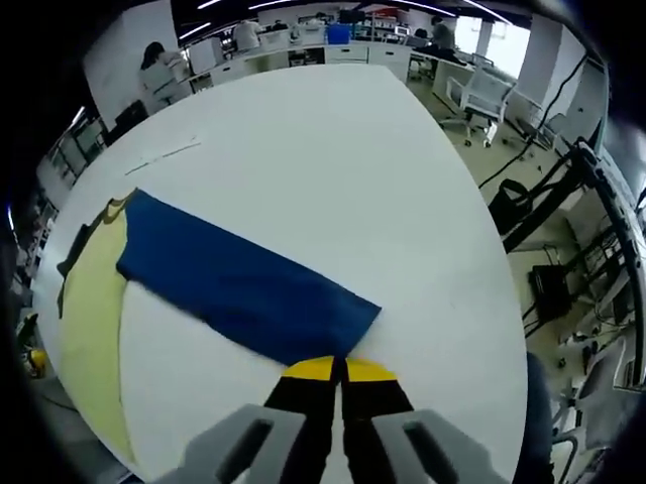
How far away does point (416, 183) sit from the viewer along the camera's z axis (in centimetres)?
23.1

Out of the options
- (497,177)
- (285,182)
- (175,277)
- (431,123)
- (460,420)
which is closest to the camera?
(460,420)

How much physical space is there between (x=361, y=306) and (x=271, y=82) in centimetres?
72.5

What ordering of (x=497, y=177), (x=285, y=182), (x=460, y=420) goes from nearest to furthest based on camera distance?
(x=460, y=420) → (x=285, y=182) → (x=497, y=177)

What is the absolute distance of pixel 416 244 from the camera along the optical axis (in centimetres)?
19.2

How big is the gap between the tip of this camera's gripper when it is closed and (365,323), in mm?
25

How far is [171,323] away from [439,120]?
2709 mm

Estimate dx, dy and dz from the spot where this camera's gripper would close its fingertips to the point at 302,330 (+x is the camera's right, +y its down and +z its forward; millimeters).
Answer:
(-34, -7, 12)

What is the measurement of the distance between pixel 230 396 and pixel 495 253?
0.954 feet

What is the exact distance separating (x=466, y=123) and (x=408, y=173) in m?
2.335

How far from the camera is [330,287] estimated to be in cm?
16.0

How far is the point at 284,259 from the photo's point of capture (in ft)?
0.575

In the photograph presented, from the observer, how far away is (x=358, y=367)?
0.095 meters

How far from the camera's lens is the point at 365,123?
303mm

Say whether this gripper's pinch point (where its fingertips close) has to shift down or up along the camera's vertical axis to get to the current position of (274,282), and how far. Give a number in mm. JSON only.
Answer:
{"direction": "up", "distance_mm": 37}

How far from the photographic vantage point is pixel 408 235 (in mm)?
197

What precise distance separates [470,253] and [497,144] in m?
2.834

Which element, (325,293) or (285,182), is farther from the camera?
(285,182)

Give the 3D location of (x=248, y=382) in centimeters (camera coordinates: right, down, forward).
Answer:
(-6.9, 9.9, 14.0)

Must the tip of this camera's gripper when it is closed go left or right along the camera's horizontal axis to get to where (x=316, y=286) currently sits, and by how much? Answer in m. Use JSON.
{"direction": "left", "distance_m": 0.025}

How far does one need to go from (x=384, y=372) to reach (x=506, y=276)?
0.182m

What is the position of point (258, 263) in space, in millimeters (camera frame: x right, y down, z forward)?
(-64, 4, 172)

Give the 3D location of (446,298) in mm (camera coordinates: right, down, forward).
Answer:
(98, 35, 166)

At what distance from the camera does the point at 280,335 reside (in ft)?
0.467

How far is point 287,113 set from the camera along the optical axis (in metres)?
0.337

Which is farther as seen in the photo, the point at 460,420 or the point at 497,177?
the point at 497,177

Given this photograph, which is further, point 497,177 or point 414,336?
point 497,177
